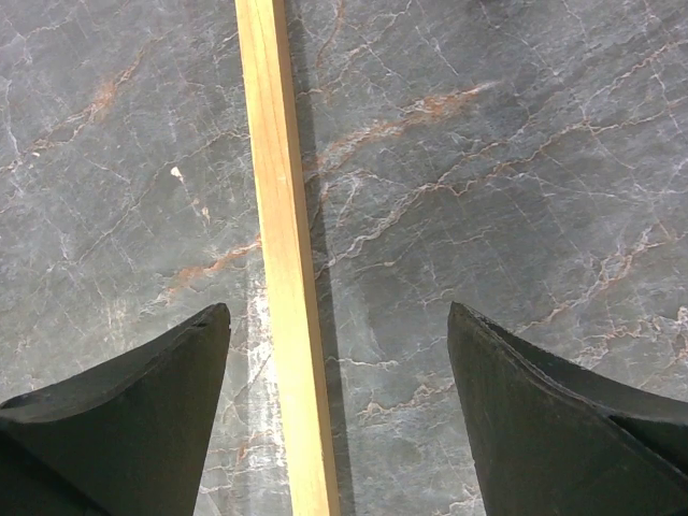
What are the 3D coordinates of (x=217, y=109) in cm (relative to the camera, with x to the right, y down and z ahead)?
(-5.8, -6.9, 21.4)

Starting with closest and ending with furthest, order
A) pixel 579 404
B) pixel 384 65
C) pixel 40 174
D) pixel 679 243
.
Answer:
1. pixel 579 404
2. pixel 679 243
3. pixel 384 65
4. pixel 40 174

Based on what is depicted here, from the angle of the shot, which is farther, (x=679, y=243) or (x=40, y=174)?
(x=40, y=174)

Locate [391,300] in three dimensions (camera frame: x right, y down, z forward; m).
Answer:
(0.020, 0.018, 0.198)

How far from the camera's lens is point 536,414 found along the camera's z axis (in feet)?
0.27

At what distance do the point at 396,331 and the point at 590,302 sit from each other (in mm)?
77

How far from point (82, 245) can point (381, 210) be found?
156 millimetres

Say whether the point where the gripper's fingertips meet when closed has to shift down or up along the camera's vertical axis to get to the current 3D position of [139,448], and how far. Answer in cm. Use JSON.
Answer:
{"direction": "down", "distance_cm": 1.7}

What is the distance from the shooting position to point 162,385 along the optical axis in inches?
3.73

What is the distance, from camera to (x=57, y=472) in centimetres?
6.0

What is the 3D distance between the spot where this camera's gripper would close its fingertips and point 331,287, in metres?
0.06

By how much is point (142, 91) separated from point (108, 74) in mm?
22

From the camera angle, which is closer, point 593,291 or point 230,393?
point 593,291

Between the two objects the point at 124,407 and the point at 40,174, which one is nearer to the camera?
the point at 124,407

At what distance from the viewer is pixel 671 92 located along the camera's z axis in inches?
6.65

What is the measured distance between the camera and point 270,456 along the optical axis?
0.22 meters

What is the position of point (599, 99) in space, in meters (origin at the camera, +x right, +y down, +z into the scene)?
(0.096, -0.060, 0.175)

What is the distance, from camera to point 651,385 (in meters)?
0.17

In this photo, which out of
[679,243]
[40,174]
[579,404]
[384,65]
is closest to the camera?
[579,404]

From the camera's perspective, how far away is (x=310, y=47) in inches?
7.95

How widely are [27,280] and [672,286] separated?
303mm

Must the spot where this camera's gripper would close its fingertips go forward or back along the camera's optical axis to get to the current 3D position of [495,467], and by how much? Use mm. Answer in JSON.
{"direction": "back", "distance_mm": 45}

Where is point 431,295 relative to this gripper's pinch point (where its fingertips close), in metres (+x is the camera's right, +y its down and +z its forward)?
(0.039, -0.002, 0.045)

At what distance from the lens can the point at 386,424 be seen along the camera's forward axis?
20.2 centimetres

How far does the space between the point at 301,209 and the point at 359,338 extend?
6.2cm

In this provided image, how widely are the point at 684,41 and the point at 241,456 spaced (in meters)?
0.25

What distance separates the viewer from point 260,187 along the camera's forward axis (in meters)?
0.20
